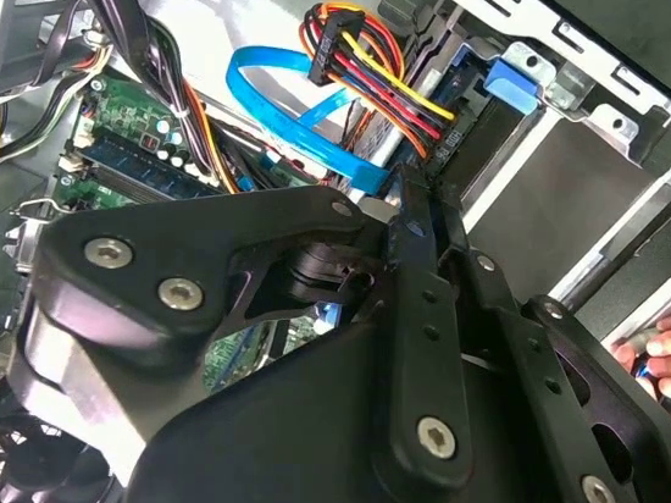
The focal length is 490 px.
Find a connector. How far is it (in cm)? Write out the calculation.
Pixel: (345, 21)
Edge pixels: (321, 85), (349, 11)
Apparent size = sqrt((349 - 321)**2 + (85 - 11)**2) = 79 px
Real size ~ 2.5 cm
Depth = focal length * real size / apparent size = 490 * 2.5 / 79 = 15.5 cm
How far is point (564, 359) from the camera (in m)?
0.108
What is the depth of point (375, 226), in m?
0.121
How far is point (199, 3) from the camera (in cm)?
28.1
